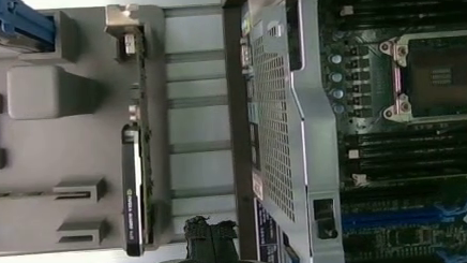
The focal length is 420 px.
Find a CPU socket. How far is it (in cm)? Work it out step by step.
Location: (440, 68)
Edge pixels: (436, 32), (440, 121)
Apparent span = √((440 - 436)² + (121 - 32)²) = 89 px
Actual span ≈ 7.5 cm
Depth = focal length × actual span / apparent span = 420 × 7.5 / 89 = 35.4 cm
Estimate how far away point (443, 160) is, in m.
0.354
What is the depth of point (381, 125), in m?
0.355
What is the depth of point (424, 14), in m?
0.351
